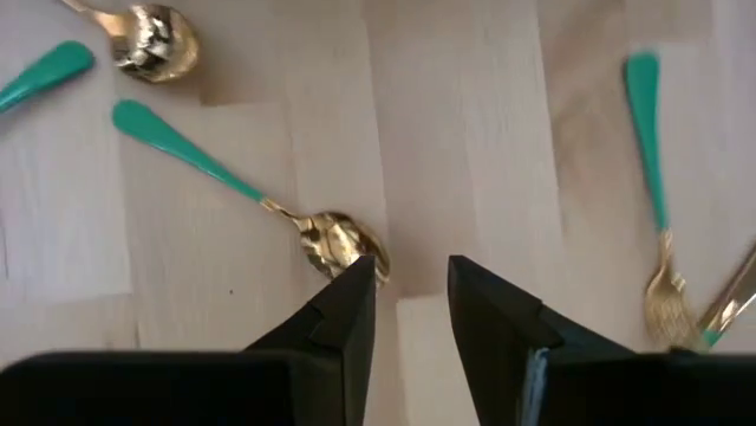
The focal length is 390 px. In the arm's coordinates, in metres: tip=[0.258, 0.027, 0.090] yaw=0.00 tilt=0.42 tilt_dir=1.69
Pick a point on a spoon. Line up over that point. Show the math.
Spoon: at (334, 240)
Spot straight below the gripper: (406, 257)
Error right in the picture ≈ -0.036 m
Error up in the picture ≈ 0.009 m
Picture right, in the arm's axes = (cos(yaw), sin(yaw)) = (cos(0.00), sin(0.00)) = (1.000, 0.000)
Picture up, in the arm's axes = (-sin(yaw), cos(yaw)) = (0.000, 1.000)
Move = error right × picture right + error up × picture up = -0.036 × (1.000, 0.000) + 0.009 × (0.000, 1.000) = (-0.036, 0.009) m
Goal = tip + move = (0.258, 0.027) + (-0.036, 0.009) = (0.222, 0.036) m
Length of the move = √((-0.036)² + 0.009²) = 0.037 m
Lined up before moving (within 0.02 m)? 0.037 ≥ 0.02, so no
